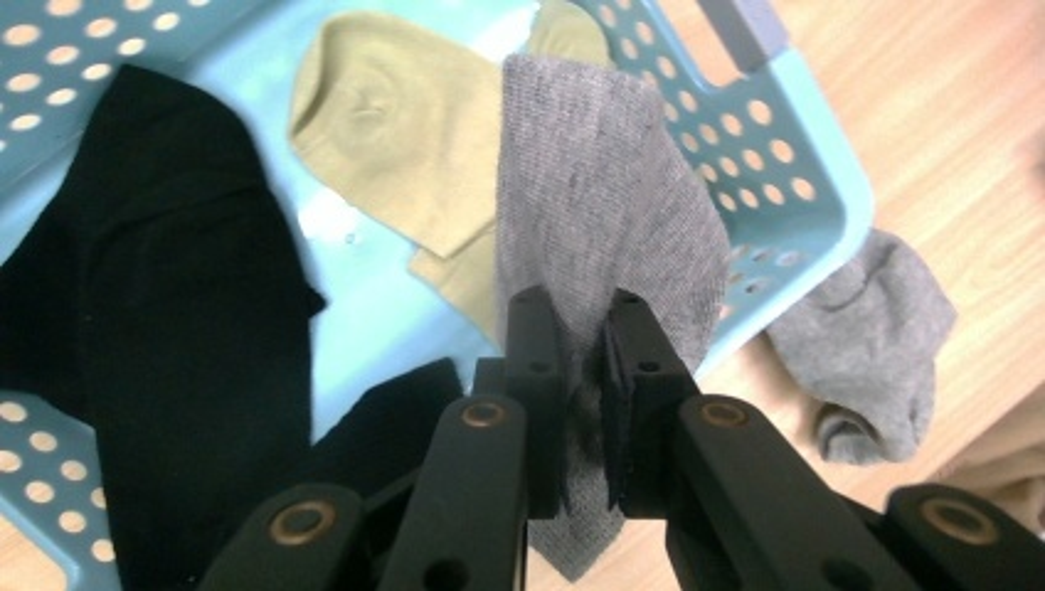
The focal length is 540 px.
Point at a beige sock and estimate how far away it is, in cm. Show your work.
Location: (395, 136)
Opposite edges: (357, 208), (455, 45)
Size in pixels = sqrt((455 - 357)^2 + (208 - 45)^2) = 190 px
Physical size: about 7.6 cm
Depth = focal length * physical size / size in pixels = 540 * 7.6 / 190 = 21.6 cm
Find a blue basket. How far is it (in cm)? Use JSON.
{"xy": [789, 158], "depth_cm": 17.9}
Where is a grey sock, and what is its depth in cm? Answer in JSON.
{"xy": [605, 210], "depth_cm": 9.8}
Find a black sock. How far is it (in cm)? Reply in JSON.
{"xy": [173, 306], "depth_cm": 20.9}
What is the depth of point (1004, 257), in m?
0.28
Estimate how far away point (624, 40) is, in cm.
21.4
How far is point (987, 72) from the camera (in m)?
0.26
